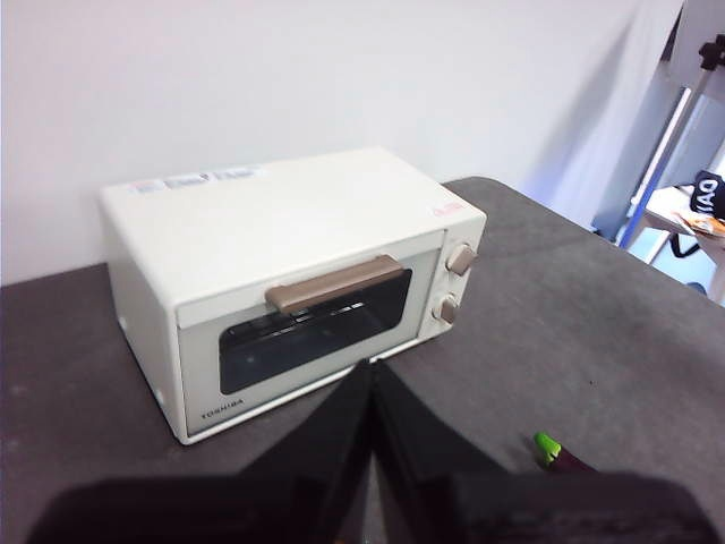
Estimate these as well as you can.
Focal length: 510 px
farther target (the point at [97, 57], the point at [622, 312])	the point at [622, 312]
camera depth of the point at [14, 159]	61cm
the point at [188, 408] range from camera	47cm
